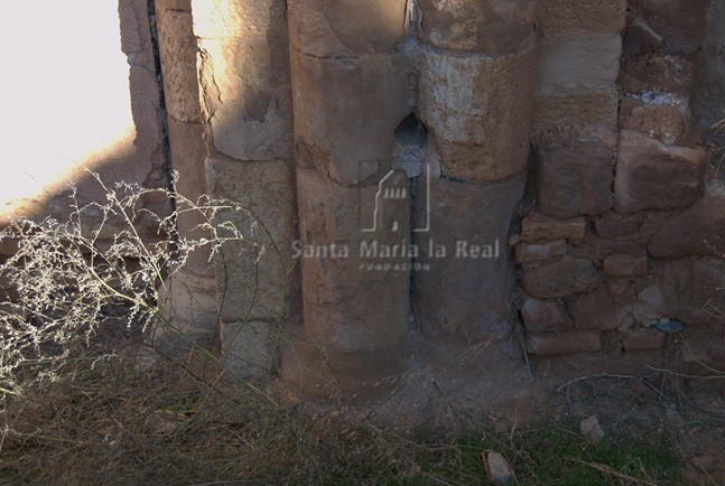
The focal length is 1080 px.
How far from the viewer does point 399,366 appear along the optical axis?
152 inches

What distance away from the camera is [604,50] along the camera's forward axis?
3510 millimetres

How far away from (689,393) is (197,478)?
5.74 feet

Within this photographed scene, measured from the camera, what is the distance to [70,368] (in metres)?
3.93

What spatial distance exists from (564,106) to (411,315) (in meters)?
0.92

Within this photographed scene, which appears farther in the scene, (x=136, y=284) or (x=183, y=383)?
(x=136, y=284)

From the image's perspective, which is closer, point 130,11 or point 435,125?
point 435,125

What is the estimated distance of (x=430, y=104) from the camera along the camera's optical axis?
11.3 feet

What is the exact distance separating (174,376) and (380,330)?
29.8 inches

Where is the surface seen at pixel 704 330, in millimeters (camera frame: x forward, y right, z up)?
(3793, 1212, -312)

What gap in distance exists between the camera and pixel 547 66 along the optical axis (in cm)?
353

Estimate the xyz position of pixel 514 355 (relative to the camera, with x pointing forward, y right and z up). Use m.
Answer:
(3.88, 0.55, -0.41)

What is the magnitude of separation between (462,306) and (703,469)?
0.96m

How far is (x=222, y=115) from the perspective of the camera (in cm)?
362

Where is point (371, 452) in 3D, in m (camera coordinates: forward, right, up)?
(3.53, 0.03, -0.68)

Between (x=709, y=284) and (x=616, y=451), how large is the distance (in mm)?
669

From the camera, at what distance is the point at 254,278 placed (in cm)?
388

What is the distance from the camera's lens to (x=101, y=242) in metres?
4.66

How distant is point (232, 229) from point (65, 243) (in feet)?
3.98

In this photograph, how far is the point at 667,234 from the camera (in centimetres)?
364
